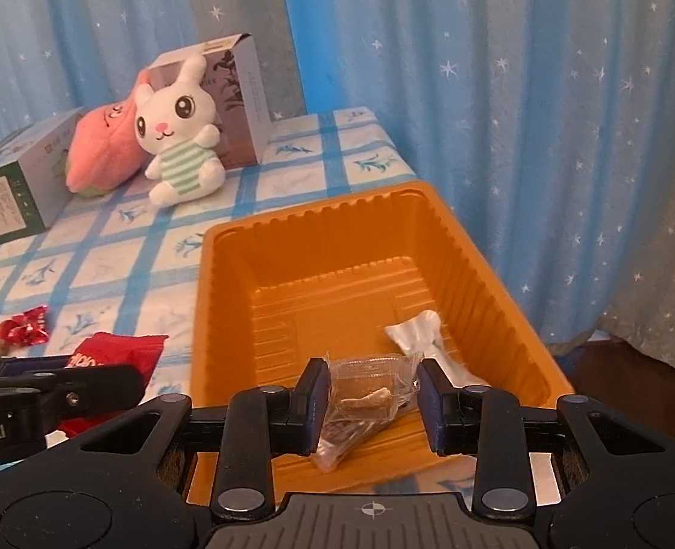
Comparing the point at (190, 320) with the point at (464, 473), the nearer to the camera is the point at (464, 473).
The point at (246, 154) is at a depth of 65.2 cm.
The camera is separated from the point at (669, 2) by 55.0 cm.
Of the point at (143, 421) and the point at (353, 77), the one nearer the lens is the point at (143, 421).
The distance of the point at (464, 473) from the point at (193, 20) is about 80.5 cm.
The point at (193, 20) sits 69.6 cm from the camera.
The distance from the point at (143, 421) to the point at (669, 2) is 95.7 cm.
